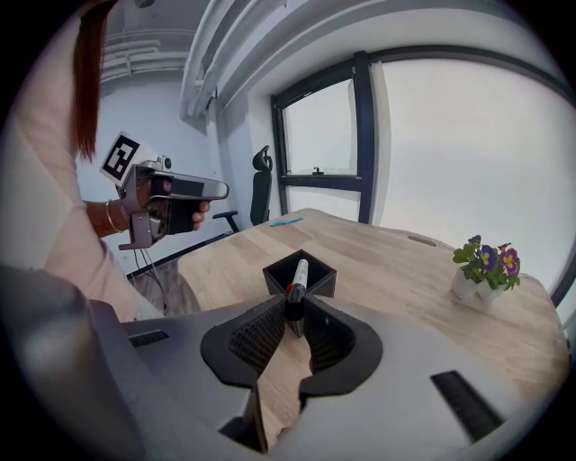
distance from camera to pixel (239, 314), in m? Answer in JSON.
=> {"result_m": 0.071}
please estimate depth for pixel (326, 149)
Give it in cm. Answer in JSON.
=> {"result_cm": 97.7}
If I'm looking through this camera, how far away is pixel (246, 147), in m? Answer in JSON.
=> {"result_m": 1.180}
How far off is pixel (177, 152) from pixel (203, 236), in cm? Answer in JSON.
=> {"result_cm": 128.1}
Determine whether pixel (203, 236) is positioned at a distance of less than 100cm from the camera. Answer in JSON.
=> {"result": false}
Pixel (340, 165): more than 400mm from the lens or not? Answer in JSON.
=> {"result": true}
